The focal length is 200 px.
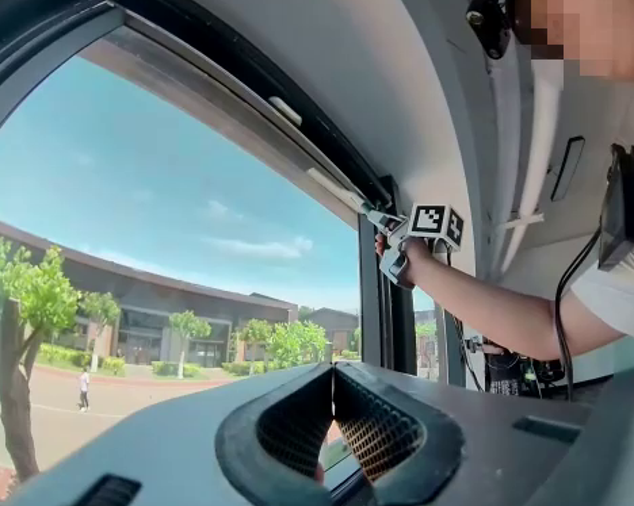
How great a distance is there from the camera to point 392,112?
47.7 cm

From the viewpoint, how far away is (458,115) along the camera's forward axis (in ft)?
2.09

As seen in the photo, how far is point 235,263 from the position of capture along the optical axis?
355 millimetres

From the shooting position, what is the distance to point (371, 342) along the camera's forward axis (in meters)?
0.50

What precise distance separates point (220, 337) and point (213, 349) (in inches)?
0.89

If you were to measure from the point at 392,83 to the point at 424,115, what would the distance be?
0.14m

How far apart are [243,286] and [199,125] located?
12.87 inches

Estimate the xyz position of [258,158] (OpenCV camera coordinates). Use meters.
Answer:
(-0.133, -0.211, 0.433)

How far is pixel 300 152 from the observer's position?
520 mm

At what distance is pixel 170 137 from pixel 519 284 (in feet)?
13.74

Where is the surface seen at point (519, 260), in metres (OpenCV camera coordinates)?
(3.319, 0.083, 2.483)

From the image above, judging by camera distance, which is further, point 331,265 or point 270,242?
point 331,265

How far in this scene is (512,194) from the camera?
3.027ft

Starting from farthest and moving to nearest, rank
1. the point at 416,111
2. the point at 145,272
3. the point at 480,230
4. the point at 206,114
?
the point at 480,230
the point at 416,111
the point at 206,114
the point at 145,272

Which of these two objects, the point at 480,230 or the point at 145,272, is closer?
the point at 145,272

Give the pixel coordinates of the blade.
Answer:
(352, 200)

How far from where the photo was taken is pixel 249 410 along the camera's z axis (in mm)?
59

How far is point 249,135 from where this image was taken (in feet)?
1.38
